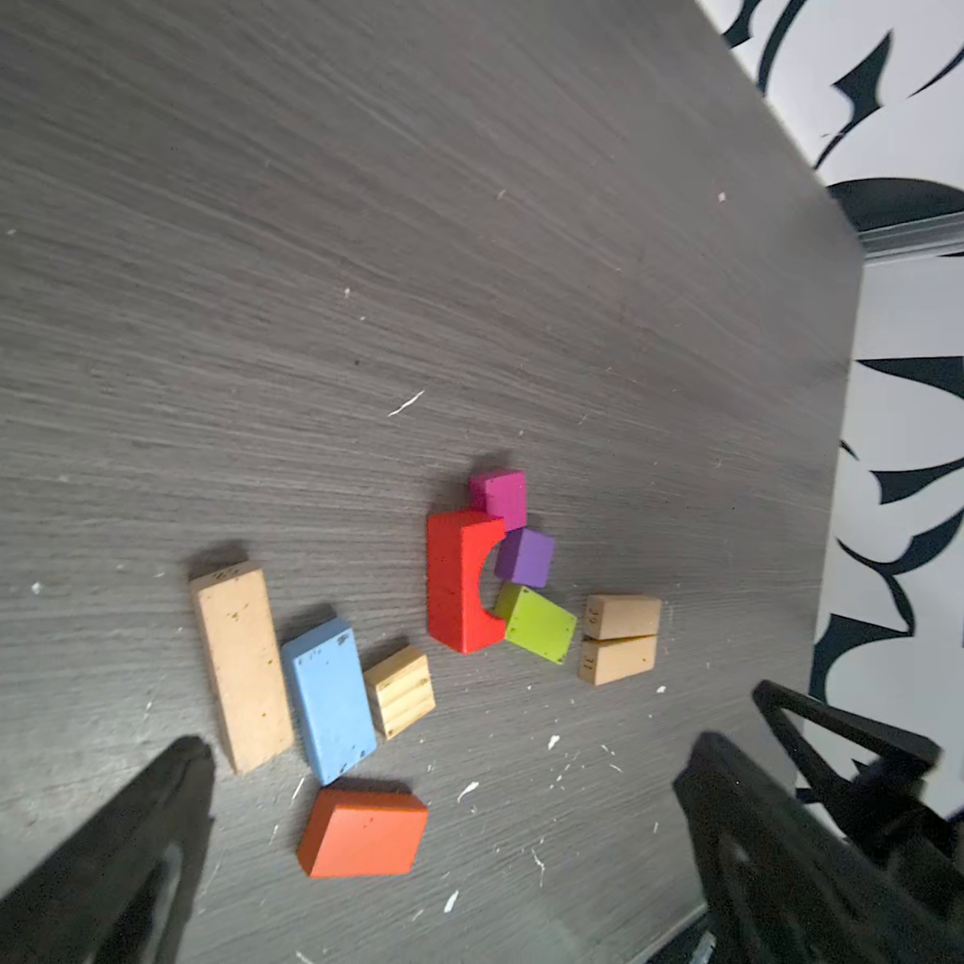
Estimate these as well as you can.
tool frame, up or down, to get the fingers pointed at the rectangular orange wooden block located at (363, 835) Down.
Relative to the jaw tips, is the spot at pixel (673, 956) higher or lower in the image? Lower.
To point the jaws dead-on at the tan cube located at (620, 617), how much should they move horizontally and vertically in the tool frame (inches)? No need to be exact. Right by 5 in, down by 7 in.
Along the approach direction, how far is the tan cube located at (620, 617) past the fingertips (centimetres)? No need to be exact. 23 cm.
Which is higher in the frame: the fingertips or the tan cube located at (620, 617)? The tan cube located at (620, 617).
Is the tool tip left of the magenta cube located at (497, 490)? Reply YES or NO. YES.
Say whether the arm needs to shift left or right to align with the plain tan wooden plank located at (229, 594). Left.
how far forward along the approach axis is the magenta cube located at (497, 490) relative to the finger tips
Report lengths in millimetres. 191 mm.
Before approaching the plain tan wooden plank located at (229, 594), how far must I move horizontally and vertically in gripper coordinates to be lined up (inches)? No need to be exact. Left by 3 in, down by 2 in.
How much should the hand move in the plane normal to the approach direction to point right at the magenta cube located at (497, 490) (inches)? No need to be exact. Right by 1 in, down by 2 in.
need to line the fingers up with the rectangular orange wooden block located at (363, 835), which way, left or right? Left.
